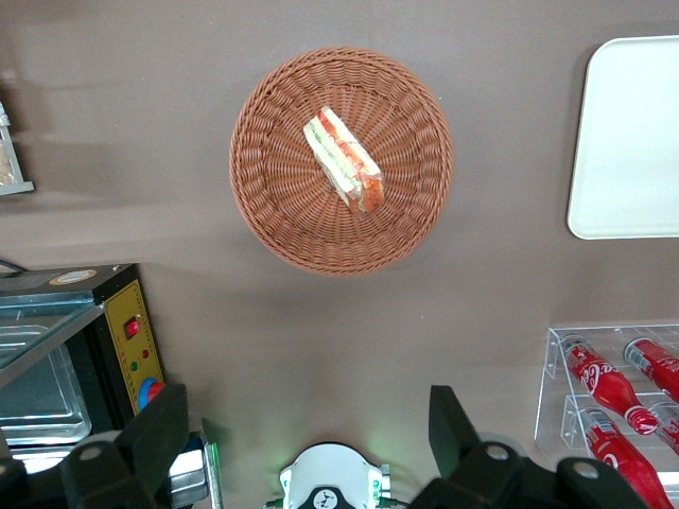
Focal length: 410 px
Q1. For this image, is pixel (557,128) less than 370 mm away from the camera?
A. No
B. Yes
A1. A

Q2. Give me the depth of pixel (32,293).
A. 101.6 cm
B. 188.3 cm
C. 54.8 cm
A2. C

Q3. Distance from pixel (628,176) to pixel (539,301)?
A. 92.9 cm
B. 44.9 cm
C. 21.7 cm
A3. C

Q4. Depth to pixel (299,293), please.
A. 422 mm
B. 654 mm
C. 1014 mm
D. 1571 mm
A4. B

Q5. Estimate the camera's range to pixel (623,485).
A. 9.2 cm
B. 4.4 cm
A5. A

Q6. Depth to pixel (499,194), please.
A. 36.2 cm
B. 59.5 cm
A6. B

